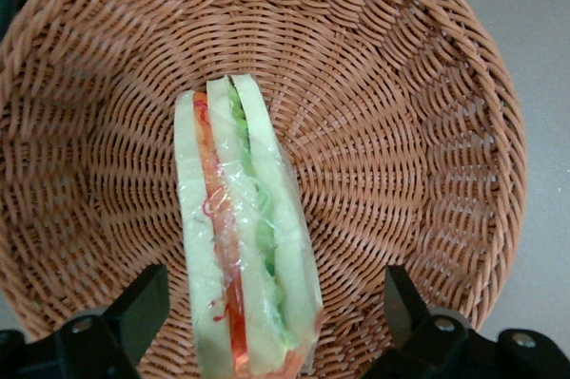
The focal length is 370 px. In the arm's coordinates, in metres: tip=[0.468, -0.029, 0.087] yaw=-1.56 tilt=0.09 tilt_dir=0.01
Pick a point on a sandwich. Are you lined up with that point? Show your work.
Sandwich: pixel (245, 237)
Spot straight below the gripper: (279, 274)
Offset right in the picture ~ -0.012 m
Offset up in the picture ~ 0.021 m
Picture right, in the arm's axes = (cos(yaw), sin(yaw)) = (cos(-1.56), sin(-1.56)) = (0.011, -1.000)
Picture up, in the arm's axes = (-sin(yaw), cos(yaw)) = (1.000, 0.011)
Move = offset right * picture right + offset up * picture up = -0.012 * (0.011, -1.000) + 0.021 * (1.000, 0.011) = (0.021, 0.012) m
Goal = tip + move = (0.468, -0.029) + (0.021, 0.012) = (0.489, -0.017) m
Length of the move = sqrt(0.021**2 + 0.012**2) = 0.024 m
Lined up (within 0.02 m)? 0.024 >= 0.02, so no
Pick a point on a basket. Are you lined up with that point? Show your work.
Basket: pixel (419, 85)
Spot straight below the gripper: (279, 274)
Offset right in the picture ~ 0.082 m
Offset up in the picture ~ 0.089 m
Picture right, in the arm's axes = (cos(yaw), sin(yaw)) = (cos(-1.56), sin(-1.56)) = (0.011, -1.000)
Picture up, in the arm's axes = (-sin(yaw), cos(yaw)) = (1.000, 0.011)
Move = offset right * picture right + offset up * picture up = 0.082 * (0.011, -1.000) + 0.089 * (1.000, 0.011) = (0.090, -0.081) m
Goal = tip + move = (0.468, -0.029) + (0.090, -0.081) = (0.558, -0.110) m
Length of the move = sqrt(0.090**2 + (-0.081)**2) = 0.121 m
Lined up (within 0.02 m)? 0.121 >= 0.02, so no
